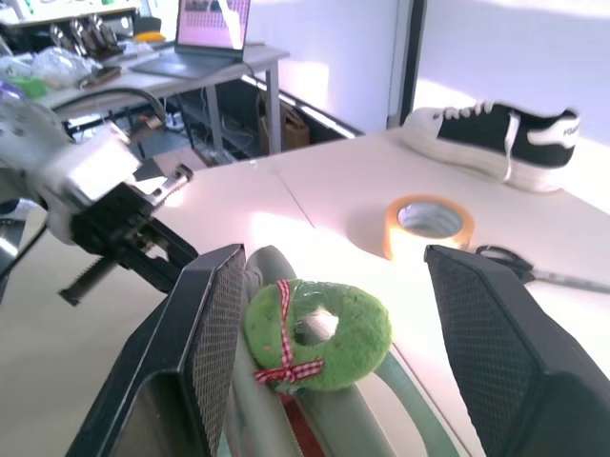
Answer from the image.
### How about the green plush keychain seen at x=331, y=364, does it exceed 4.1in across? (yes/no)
No

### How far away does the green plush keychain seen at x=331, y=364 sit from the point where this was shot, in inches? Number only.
6.8

